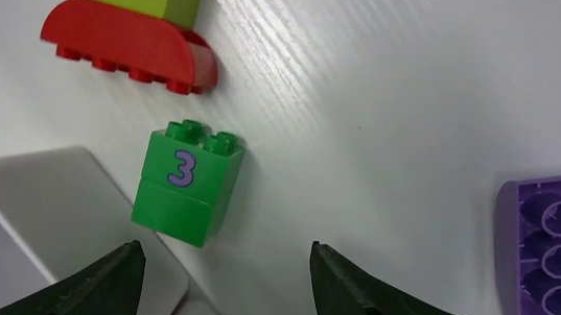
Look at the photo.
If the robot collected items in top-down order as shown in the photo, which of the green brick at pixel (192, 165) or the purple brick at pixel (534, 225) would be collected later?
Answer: the purple brick
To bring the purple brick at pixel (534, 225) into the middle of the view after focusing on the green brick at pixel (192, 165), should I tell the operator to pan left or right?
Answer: right
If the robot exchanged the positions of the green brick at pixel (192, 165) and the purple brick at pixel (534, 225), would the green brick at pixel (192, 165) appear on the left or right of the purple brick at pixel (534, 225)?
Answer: right
